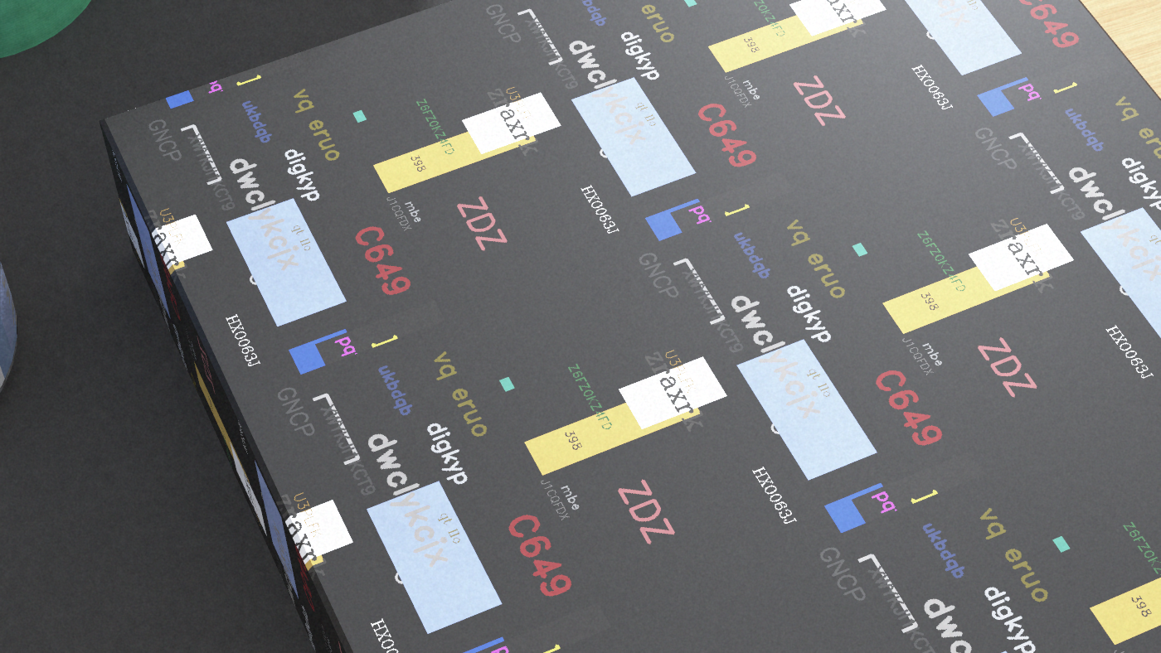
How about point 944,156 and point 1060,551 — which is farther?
point 944,156

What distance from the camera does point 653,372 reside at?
36.2 centimetres

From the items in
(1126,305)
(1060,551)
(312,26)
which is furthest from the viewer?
(312,26)

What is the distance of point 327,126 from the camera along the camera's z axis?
391 millimetres

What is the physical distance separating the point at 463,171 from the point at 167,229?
45mm

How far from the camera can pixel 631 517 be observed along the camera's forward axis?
0.347 m

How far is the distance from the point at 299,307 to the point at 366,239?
16 millimetres

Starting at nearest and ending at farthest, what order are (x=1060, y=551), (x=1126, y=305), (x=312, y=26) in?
1. (x=1060, y=551)
2. (x=1126, y=305)
3. (x=312, y=26)

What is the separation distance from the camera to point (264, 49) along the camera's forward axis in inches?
17.63

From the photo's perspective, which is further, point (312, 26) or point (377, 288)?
point (312, 26)

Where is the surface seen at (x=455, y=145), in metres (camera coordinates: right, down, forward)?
(-0.019, -0.028, 0.389)

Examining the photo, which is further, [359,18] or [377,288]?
[359,18]

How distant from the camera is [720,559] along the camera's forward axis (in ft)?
1.123

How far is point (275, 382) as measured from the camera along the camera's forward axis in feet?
1.188

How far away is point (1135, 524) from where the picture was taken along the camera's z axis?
13.55 inches

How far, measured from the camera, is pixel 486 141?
38.9 cm

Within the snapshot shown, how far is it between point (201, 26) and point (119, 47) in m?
0.015

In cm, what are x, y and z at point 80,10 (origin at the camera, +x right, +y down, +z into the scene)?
(-8.9, -5.6, 45.4)

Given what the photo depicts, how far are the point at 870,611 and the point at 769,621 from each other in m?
0.013

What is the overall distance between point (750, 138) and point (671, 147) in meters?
0.012

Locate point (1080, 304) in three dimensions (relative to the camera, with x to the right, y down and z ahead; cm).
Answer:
(7.2, -0.3, 36.7)

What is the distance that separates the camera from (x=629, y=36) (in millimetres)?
402
